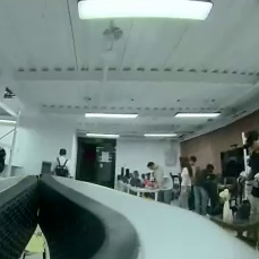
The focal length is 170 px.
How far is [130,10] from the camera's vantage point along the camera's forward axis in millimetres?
1312

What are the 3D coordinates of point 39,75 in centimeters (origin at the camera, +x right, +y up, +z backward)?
(-153.7, 95.3, -264.3)

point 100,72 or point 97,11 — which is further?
point 100,72

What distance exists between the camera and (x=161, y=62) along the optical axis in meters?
2.897

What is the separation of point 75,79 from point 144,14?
1.787 m

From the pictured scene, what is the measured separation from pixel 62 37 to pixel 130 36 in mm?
911

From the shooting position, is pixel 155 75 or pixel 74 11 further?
pixel 155 75

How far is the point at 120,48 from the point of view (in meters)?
2.377

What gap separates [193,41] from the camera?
2.434 m

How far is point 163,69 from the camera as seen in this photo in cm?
312.4

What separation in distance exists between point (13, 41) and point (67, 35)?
817 millimetres

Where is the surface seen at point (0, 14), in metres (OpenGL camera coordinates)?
(-1.349, 1.339, -1.274)

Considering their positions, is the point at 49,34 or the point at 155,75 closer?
the point at 49,34

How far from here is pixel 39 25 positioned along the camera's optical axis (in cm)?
163.8

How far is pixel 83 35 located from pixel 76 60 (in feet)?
2.013

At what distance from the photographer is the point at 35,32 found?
1.726 meters

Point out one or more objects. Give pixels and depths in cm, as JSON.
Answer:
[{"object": "ceiling lights", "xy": [143, 8], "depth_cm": 130.7}]

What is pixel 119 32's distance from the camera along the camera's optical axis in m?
1.541
